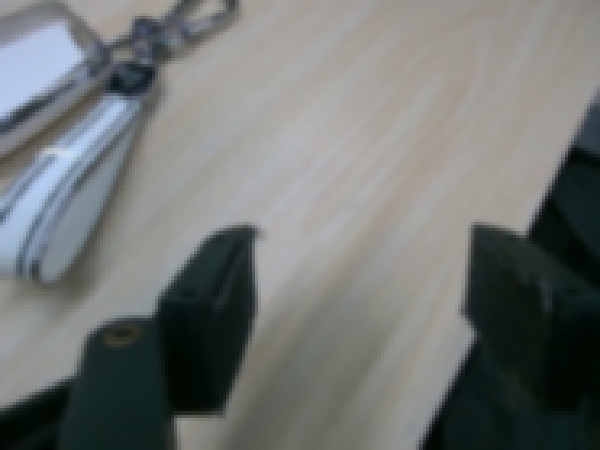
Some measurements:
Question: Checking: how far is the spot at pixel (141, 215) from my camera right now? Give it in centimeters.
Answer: 14 centimetres.

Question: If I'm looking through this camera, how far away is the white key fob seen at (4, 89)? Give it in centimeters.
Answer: 14 centimetres.

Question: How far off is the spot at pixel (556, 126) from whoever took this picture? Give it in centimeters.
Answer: 17 centimetres.

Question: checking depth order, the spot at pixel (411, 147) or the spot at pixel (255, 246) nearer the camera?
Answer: The spot at pixel (255, 246).

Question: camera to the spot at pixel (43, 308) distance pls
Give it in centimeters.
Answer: 12 centimetres.

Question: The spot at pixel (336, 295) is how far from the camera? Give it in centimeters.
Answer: 13 centimetres.

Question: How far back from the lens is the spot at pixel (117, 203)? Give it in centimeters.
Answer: 14 centimetres.

